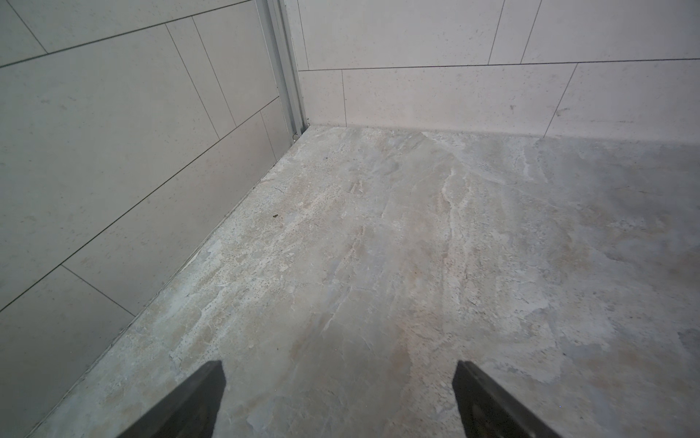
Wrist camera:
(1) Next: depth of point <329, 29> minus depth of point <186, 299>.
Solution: by 14.7 cm
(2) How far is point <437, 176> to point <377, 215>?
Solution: The distance is about 9.8 cm.
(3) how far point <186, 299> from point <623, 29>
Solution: It comes to 53.1 cm.
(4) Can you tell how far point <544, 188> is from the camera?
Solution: The camera is 26.4 cm from point <544, 188>.
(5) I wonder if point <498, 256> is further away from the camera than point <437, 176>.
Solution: no
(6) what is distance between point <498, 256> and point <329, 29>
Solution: Close to 38.2 cm.
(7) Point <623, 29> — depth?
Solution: Its depth is about 27.2 cm.
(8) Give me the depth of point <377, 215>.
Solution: That's 26.9 cm.
